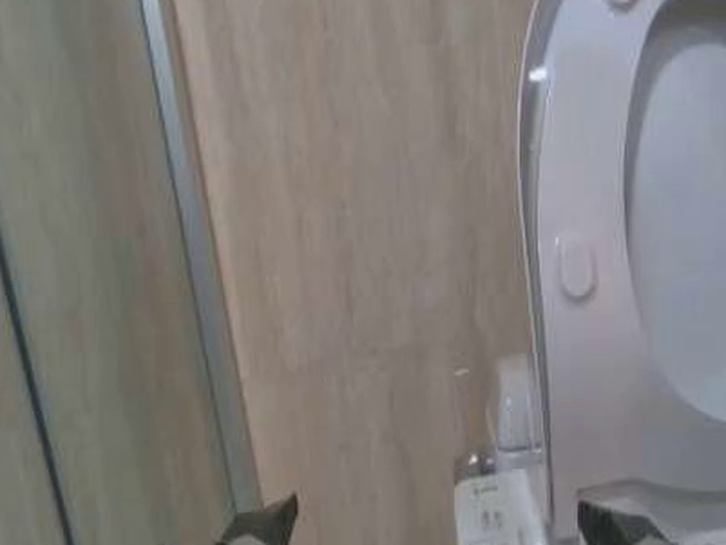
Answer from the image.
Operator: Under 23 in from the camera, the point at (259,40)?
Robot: No.
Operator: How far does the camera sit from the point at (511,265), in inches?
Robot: Looks like 33.8 in.
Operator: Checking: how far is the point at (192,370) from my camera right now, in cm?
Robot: It's about 88.6 cm away.
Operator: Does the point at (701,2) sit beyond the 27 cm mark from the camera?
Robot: Yes.
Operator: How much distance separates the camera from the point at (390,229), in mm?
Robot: That's 869 mm.
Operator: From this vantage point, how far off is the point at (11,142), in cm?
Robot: It's 90.7 cm away.
